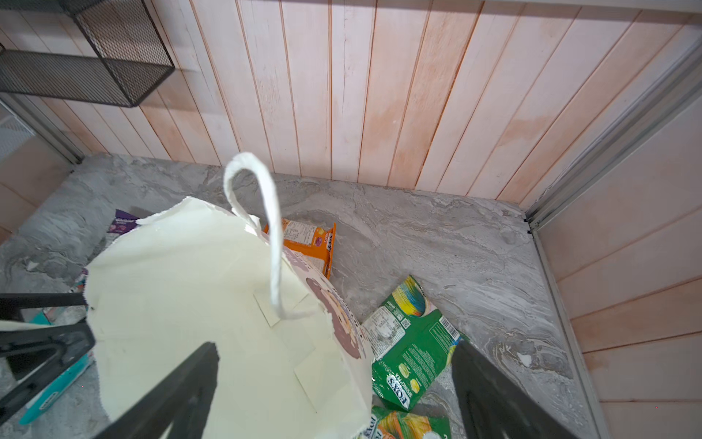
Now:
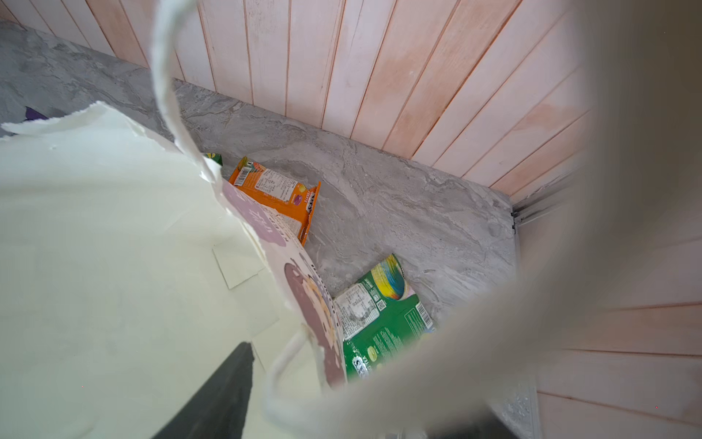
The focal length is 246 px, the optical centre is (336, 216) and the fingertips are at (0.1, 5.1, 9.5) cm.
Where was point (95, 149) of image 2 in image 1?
[181, 225]
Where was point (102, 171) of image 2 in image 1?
[185, 237]
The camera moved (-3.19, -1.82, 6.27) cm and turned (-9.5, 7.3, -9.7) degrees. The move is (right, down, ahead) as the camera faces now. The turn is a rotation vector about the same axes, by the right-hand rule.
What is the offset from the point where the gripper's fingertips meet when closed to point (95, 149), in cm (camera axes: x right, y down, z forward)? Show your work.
In image 1: (181, 225)
Lens distortion: small
Without the rotation = (181, 225) rotated by (9.5, -7.3, 9.7) degrees = (134, 151)
Disparity in x = 134 − 95 = 39 px
Pixels from centre = 134 − 336 = -202 px
Depth = (focal length × move right − pixels from centre × move ahead) ÷ disparity = (246 × (-3.19) − (-202) × 6.27) ÷ 39 = (-784.74 − (-1266.54)) ÷ 39 = 481.8 ÷ 39 = 12.4 cm
Right of the camera ≈ -12.2 cm
Down from the camera ≈ -3.2 cm
Offset = (right, down, depth) − fingertips = (-12.2, -3.2, 12.4) − (0.1, 5.1, 9.5) = (-12.3, -8.3, 2.9) cm
Between the fingers? no
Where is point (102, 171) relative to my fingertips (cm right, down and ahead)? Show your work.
In image 1: (185, 237)
Lens distortion: small
Without the rotation = (185, 237) rotated by (9.5, -7.3, 9.7) degrees = (138, 165)
Disparity in x = 138 − 102 = 36 px
Pixels from centre = 138 − 336 = -198 px
Depth = (focal length × move right − pixels from centre × move ahead) ÷ disparity = (246 × (-3.19) − (-198) × 6.27) ÷ 36 = (-784.74 − (-1241.46)) ÷ 36 = 456.72 ÷ 36 = 12.7 cm
Right of the camera = (x − centre x) × depth ÷ focal length = (102 − 336) × 12.7 ÷ 246 = -12.1 cm
Down from the camera = (y − centre y) × depth ÷ focal length = (171 − 216) × 12.7 ÷ 246 = -2.3 cm
Offset = (right, down, depth) − fingertips = (-12.1, -2.3, 12.7) − (0.1, 5.1, 9.5) = (-12.2, -7.4, 3.2) cm
Between the fingers? no
